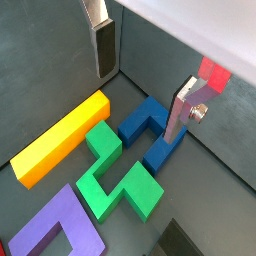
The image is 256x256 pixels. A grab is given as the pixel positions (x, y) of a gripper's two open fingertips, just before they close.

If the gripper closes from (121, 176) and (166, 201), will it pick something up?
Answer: Yes

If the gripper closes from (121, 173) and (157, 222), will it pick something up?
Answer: Yes

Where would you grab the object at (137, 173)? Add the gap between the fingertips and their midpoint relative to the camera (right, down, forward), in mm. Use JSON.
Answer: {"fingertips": [[111, 184], [112, 225]], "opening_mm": 53, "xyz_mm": [-22, 97, 269]}

